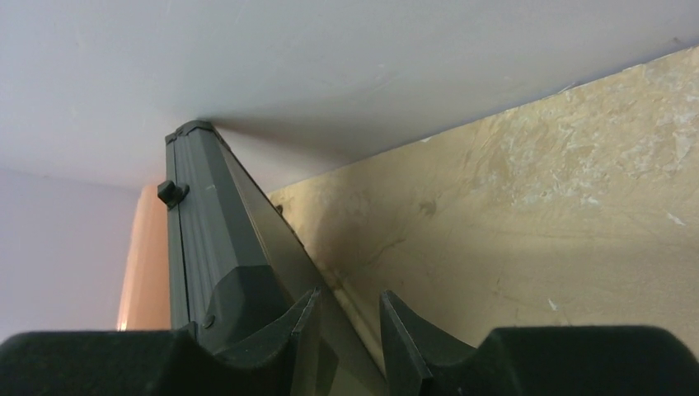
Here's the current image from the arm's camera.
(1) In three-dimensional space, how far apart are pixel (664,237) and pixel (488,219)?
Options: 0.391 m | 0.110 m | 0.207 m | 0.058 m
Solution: 0.110 m
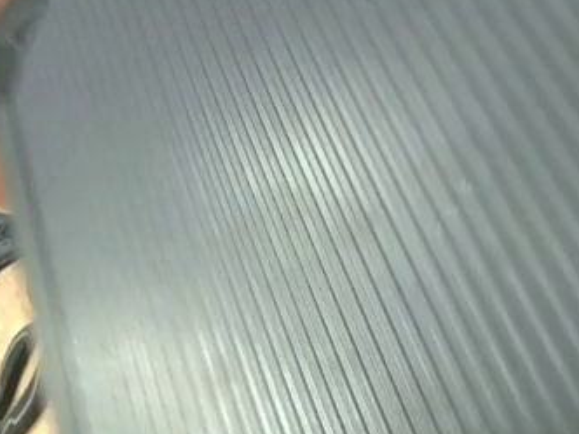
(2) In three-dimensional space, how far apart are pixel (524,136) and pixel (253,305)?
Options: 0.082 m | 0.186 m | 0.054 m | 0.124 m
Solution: 0.082 m
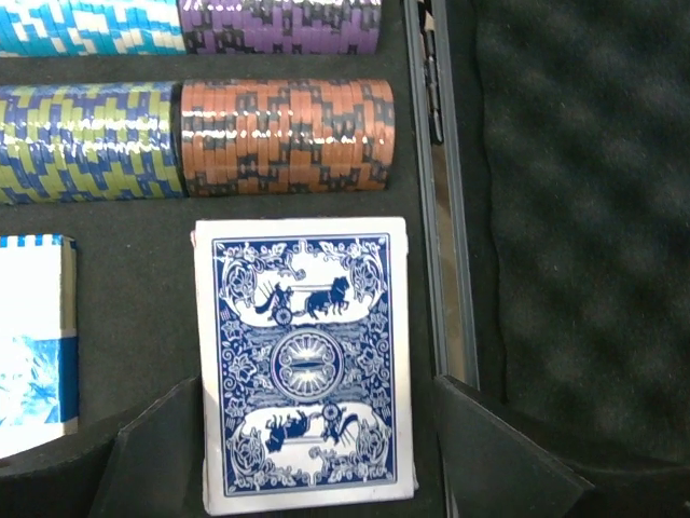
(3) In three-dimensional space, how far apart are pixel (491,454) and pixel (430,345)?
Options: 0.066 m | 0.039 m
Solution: 0.066 m
